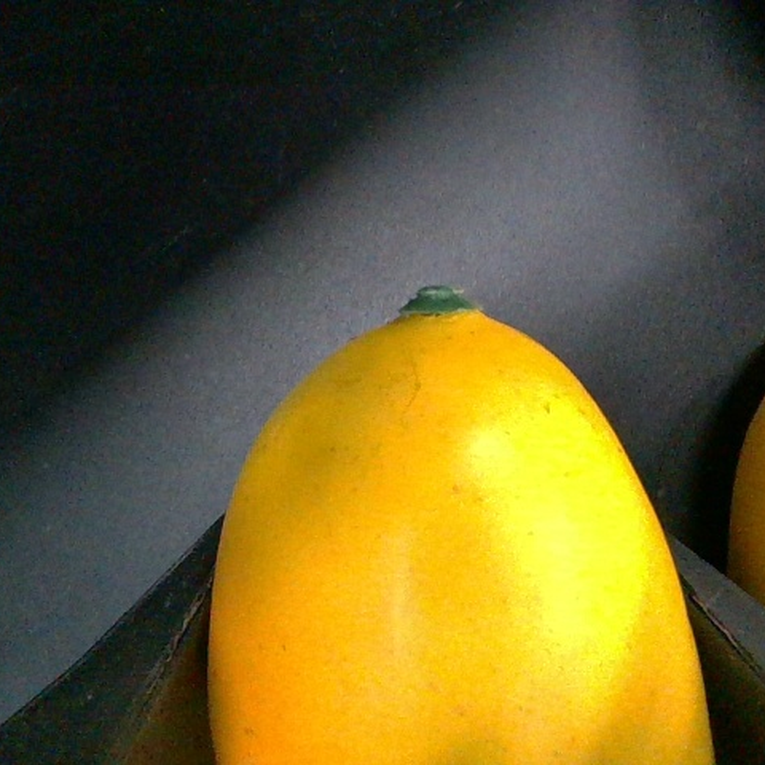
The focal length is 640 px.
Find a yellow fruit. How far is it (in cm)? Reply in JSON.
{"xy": [451, 510], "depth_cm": 6.4}
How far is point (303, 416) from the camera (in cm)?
7.4
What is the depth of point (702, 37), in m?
0.13
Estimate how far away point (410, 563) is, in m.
0.06
